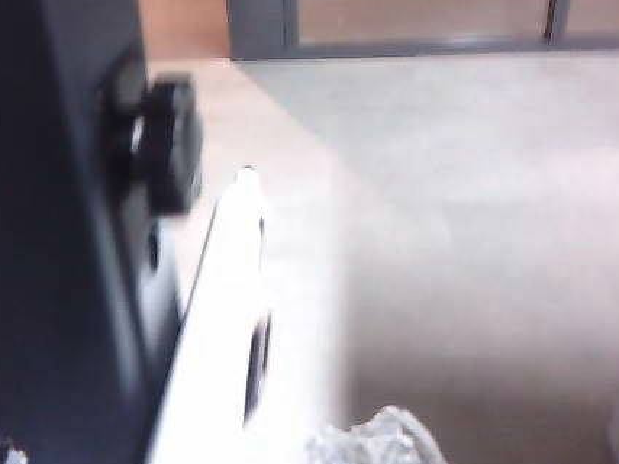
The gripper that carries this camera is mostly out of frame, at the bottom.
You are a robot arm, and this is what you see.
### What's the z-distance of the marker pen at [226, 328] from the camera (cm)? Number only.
13.0

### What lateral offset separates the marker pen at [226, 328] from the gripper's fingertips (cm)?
right: 0.8

